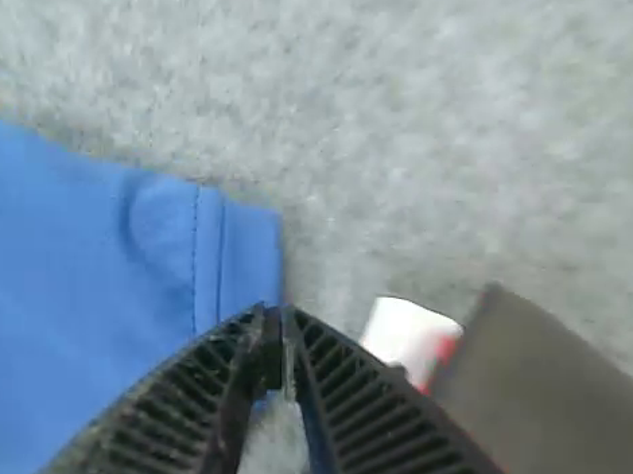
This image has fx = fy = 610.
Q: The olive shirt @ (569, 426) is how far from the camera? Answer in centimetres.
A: 16.3
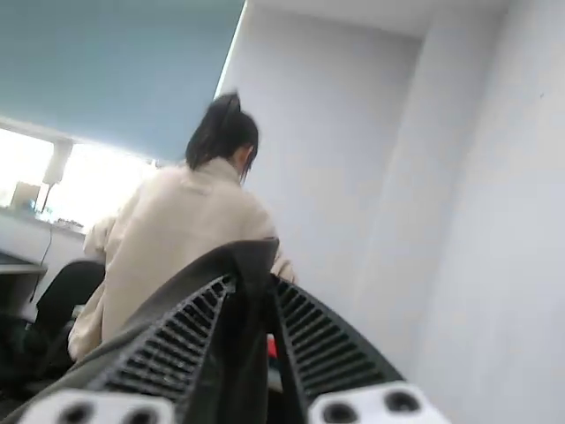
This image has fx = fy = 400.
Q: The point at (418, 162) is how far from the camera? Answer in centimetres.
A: 183.5
